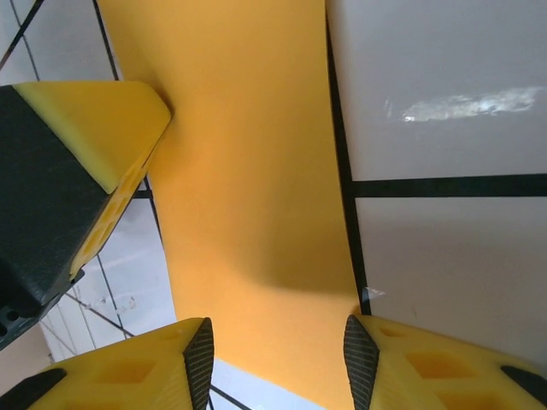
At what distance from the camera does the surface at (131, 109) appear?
104 mm
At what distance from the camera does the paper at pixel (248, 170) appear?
102 mm
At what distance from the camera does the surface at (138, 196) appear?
159 mm
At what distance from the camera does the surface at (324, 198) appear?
86 mm
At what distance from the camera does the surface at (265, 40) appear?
83 mm
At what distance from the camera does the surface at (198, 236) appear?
132 mm
